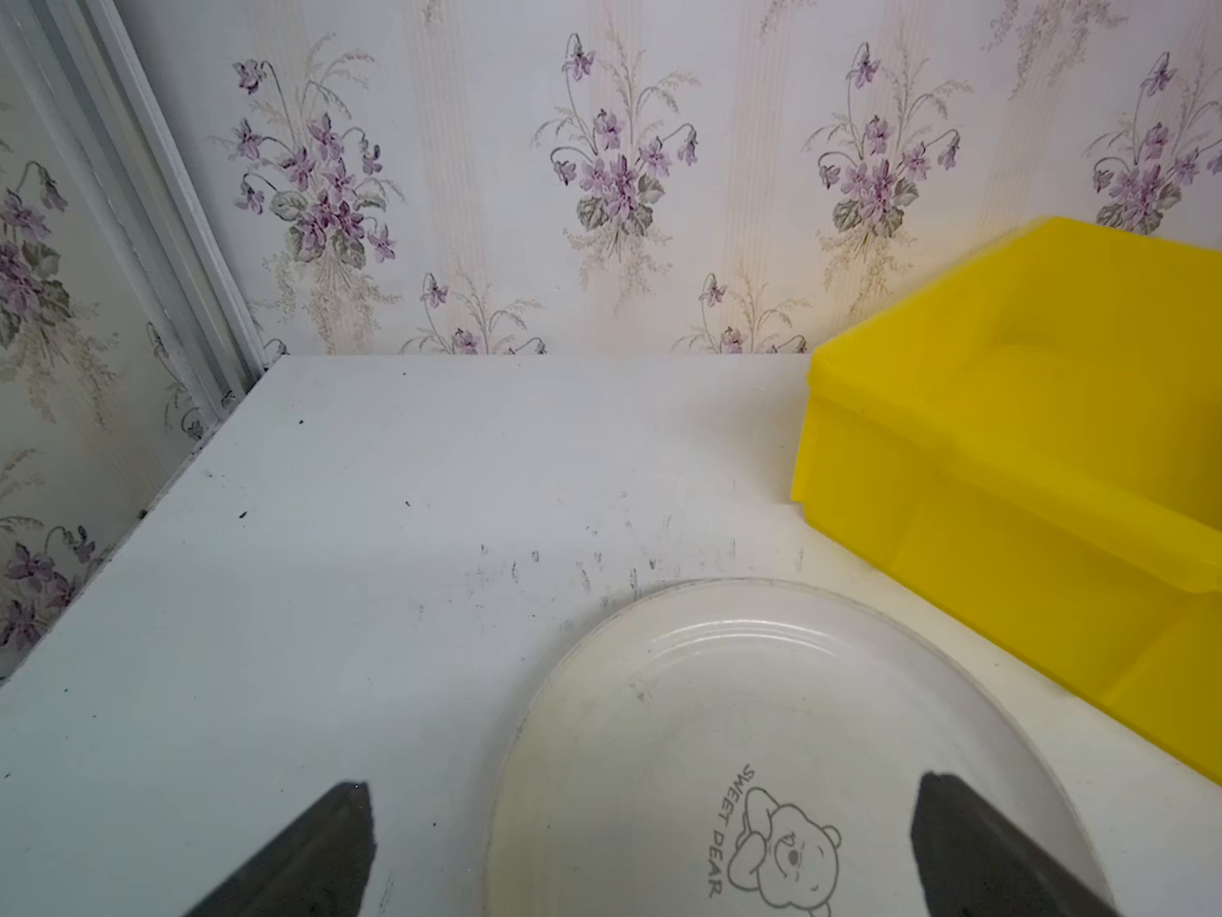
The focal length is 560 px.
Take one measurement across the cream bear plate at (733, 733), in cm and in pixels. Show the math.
Real span: about 19.8 cm
Edge pixels: (500, 786), (1059, 786)
Span in pixels = 1059 - 500 = 559 px
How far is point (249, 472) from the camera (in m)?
0.351
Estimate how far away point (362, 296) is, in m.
0.466
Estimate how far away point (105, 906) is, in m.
0.187
